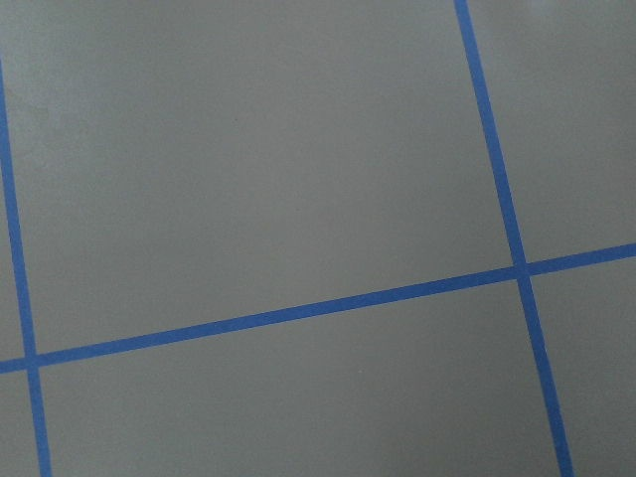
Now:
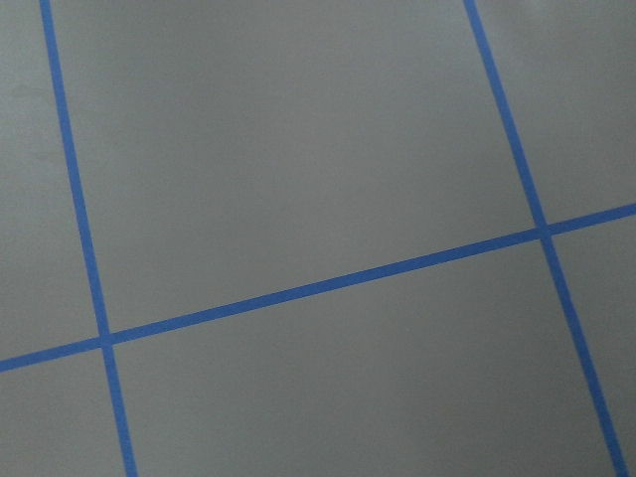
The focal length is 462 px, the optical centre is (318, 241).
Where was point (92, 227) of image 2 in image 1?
[24, 235]
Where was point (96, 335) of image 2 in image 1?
[22, 355]
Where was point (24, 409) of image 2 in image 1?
out of view
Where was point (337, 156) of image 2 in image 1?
[296, 171]
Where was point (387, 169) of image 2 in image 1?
[350, 189]
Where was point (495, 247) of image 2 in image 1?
[466, 285]
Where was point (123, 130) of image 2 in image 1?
[63, 130]
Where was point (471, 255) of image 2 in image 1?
[438, 293]
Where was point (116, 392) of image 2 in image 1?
[41, 418]
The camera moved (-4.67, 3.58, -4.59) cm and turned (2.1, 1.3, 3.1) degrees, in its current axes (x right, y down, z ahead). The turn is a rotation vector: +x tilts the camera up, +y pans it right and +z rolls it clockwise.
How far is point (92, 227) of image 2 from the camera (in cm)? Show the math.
In image 1: (24, 235)
Lens distortion: small
With the camera's turn undone = (24, 235) rotated by (-2.1, -1.3, -3.1) degrees = (9, 268)
Disparity in x = 9 - 92 = -83 px
Pixels from centre = 9 - 318 = -309 px
Depth = (focal length * move right - pixels from centre * move ahead) / disparity = (462 * (-4.67) - (-309) * (-4.59)) / (-83) = (-2157.54 - 1418.31) / (-83) = -3575.85 / (-83) = 43.1 cm
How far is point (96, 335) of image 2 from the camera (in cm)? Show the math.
In image 1: (22, 355)
Lens distortion: small
With the camera's turn undone = (22, 355) rotated by (-2.1, -1.3, -3.1) degrees = (11, 392)
Disparity in x = 11 - 96 = -85 px
Pixels from centre = 11 - 318 = -307 px
Depth = (focal length * move right - pixels from centre * move ahead) / disparity = (462 * (-4.67) - (-307) * (-4.59)) / (-85) = (-2157.54 - 1409.13) / (-85) = -3566.67 / (-85) = 42.0 cm
